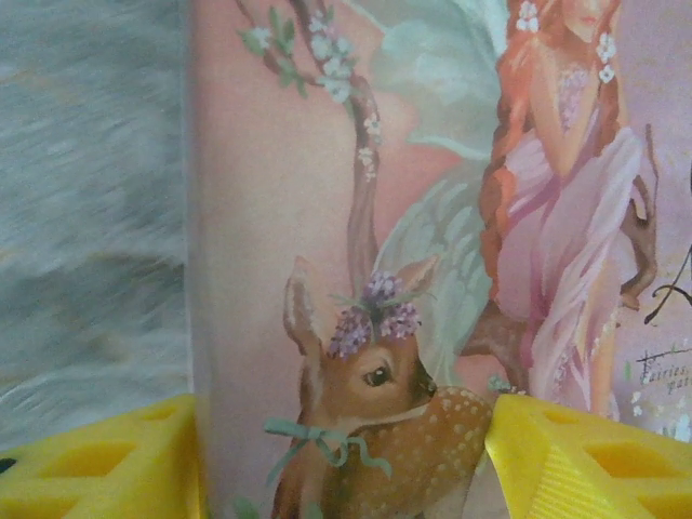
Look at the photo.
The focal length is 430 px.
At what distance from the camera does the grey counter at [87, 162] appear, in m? ~0.123 metres
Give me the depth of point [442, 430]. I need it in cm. ~8.2 centimetres
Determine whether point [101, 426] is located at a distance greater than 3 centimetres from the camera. yes
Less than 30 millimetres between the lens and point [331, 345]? no
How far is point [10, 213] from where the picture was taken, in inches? ~4.6 inches
